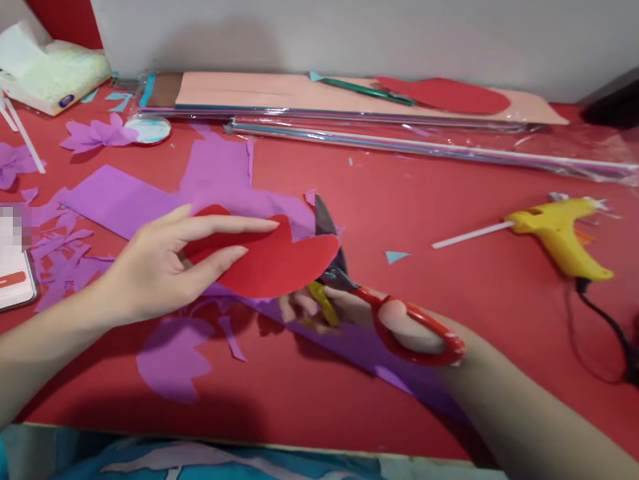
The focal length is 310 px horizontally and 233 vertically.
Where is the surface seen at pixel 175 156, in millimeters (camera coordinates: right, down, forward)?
(-181, -146, 368)

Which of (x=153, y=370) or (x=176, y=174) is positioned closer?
(x=153, y=370)

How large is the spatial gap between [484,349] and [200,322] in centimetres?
22.5

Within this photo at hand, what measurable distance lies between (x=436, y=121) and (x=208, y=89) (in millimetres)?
306

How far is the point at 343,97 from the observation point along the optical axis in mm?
434

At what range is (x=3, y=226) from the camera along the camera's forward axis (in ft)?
0.824

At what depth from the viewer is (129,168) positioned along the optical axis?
0.339 m

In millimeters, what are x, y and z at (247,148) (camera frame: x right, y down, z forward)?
(-90, -163, 406)

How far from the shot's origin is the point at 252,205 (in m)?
0.186

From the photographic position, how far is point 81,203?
0.299 m

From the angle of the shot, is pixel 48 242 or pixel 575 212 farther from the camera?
pixel 575 212

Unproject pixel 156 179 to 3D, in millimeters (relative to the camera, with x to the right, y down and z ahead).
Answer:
(-196, -98, 346)

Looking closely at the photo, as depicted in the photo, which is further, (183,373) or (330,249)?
(183,373)

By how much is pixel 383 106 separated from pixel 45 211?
465mm

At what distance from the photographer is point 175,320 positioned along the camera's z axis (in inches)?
11.75

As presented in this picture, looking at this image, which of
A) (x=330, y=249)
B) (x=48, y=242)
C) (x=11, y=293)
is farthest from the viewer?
(x=48, y=242)

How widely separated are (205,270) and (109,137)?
1.101 ft

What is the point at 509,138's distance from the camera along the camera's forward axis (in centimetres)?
51.1

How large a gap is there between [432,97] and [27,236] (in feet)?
1.850

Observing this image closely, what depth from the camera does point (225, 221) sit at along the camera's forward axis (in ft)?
0.562

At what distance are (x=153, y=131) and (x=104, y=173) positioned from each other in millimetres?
109

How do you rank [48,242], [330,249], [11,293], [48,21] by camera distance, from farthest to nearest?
[48,21]
[48,242]
[11,293]
[330,249]

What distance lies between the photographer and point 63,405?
9.39 inches
